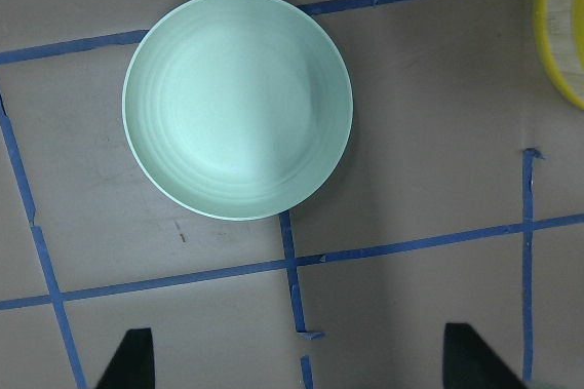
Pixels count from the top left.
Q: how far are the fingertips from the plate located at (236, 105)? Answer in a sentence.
Measured at the fingertips, my distance to the plate is 29.7 cm.
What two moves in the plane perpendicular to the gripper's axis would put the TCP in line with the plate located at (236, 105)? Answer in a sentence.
To center the plate located at (236, 105) on the tool axis, the gripper moves 3.4 cm to the left and 8.4 cm up.
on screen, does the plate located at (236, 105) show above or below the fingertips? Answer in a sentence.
In the 2D image, the plate located at (236, 105) is above the fingertips.
